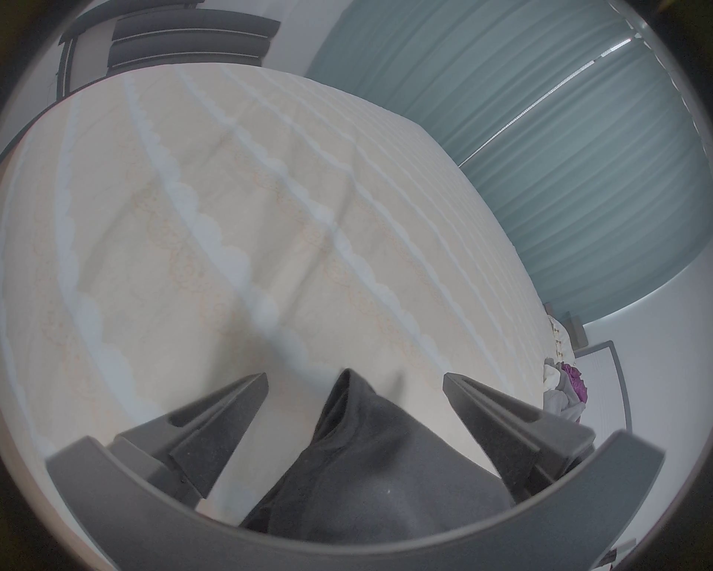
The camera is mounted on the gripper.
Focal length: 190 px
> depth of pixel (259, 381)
I'd estimate 7.8 centimeters.
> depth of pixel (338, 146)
I'd estimate 20.8 centimeters.
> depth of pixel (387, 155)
I'd estimate 28.6 centimeters.
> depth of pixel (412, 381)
I'd estimate 13.0 centimeters.
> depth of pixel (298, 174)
I'd estimate 14.8 centimeters.
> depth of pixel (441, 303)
I'd estimate 18.9 centimeters.
